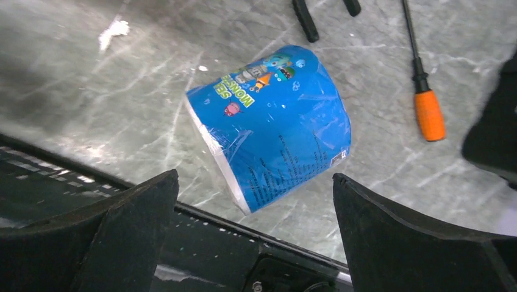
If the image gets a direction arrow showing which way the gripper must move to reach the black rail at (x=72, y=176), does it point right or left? left
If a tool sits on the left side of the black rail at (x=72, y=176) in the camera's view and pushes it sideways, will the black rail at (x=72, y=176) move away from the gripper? no
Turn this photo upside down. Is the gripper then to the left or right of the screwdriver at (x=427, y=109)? right
